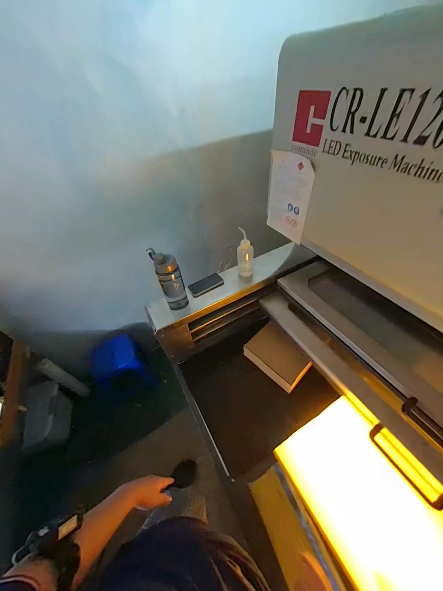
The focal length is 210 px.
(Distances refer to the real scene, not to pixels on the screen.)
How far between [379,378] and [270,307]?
1.639 ft

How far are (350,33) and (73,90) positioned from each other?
3.079 ft

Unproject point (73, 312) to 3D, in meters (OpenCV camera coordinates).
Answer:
(-1.016, 0.114, 1.446)

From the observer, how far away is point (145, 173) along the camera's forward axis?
1247 mm

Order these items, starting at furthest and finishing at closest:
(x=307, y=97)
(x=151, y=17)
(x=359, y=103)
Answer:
(x=151, y=17) > (x=307, y=97) > (x=359, y=103)

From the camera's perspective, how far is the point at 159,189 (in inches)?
52.98

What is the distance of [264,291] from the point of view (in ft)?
3.349

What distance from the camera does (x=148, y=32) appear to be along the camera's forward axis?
2.838ft

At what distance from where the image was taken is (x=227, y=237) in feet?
5.546

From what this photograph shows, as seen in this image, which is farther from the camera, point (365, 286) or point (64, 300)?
point (64, 300)

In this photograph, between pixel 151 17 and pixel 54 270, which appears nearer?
pixel 151 17

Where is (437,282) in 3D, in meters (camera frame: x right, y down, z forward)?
(0.535, -0.032, 0.521)

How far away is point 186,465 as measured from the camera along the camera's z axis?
1.150 m

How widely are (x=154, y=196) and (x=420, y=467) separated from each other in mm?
1673

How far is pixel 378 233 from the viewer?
2.171 ft

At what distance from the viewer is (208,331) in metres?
1.024

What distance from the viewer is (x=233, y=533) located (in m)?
0.654

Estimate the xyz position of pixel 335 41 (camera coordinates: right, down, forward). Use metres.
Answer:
(0.258, -0.575, 0.479)

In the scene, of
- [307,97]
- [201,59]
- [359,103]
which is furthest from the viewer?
[201,59]

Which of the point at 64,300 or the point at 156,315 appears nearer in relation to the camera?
the point at 156,315

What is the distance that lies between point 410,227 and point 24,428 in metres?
1.896

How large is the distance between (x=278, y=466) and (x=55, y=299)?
1.532 metres

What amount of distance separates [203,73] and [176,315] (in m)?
1.188
